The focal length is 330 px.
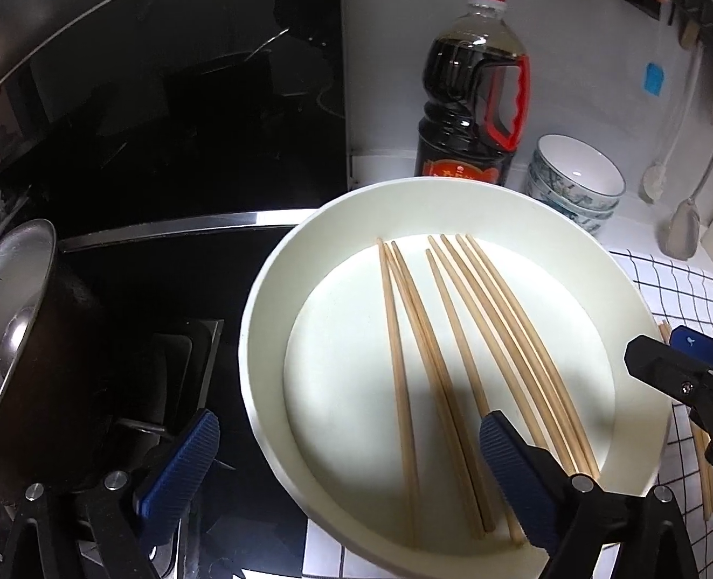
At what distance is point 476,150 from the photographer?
269mm

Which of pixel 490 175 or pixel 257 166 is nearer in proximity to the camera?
pixel 490 175

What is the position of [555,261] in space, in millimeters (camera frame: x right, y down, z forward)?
(181, -29, 263)

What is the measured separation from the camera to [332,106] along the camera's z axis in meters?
0.266

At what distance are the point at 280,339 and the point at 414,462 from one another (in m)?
0.119

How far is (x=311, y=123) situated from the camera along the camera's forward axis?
0.278 m

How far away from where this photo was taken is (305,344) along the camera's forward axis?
0.750ft

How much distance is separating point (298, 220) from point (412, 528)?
0.303m

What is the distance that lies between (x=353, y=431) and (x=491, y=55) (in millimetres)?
303

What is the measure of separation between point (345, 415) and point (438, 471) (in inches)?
2.68

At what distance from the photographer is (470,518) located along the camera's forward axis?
15.0cm

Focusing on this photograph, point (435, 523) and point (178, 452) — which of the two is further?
point (435, 523)

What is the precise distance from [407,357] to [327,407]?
0.064m

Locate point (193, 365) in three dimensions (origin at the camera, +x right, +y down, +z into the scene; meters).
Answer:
(-0.132, 0.060, 0.239)

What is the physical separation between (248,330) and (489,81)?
26.6 centimetres

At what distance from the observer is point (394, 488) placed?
0.166 meters

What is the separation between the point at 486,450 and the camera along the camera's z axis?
0.324 ft

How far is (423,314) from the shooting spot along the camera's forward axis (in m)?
0.241

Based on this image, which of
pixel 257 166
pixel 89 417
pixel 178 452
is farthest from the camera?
pixel 257 166

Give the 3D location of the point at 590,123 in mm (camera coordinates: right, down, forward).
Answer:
(305, -227, 314)

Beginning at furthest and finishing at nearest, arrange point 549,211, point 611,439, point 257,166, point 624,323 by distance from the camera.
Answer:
point 257,166
point 549,211
point 624,323
point 611,439

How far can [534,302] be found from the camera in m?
0.254

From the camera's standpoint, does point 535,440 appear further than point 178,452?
Yes
